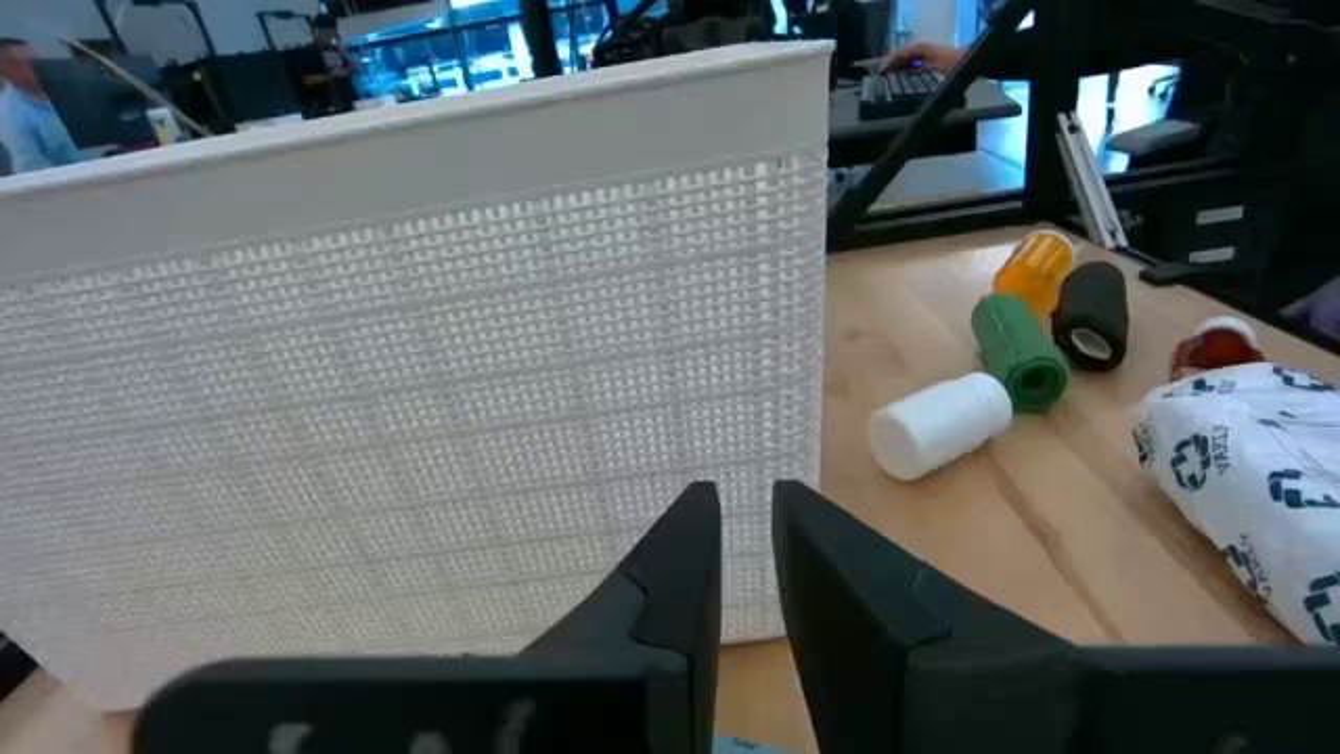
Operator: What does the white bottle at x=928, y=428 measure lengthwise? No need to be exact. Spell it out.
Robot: Eight centimetres
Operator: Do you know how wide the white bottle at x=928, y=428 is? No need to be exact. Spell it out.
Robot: Four centimetres
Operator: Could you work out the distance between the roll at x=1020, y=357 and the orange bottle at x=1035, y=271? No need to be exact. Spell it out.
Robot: Fifteen centimetres
